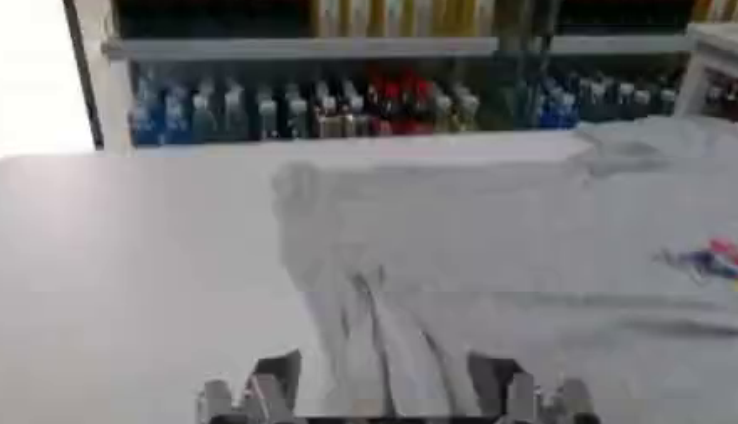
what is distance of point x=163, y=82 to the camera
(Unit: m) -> From where the picture was taken, point x=163, y=82 is about 1.42 metres away.
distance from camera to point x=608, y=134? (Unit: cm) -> Point x=608, y=134 is at a depth of 61 centimetres.
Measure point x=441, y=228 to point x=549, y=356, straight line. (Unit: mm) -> Point x=441, y=228 and point x=549, y=356 are 143 millimetres apart.
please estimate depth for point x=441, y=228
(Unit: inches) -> The distance between the lens and point x=441, y=228 is 17 inches.
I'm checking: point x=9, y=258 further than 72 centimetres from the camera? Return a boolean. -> False
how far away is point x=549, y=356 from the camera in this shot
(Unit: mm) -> From the viewpoint of this photo, point x=549, y=356 is 309 millimetres away.
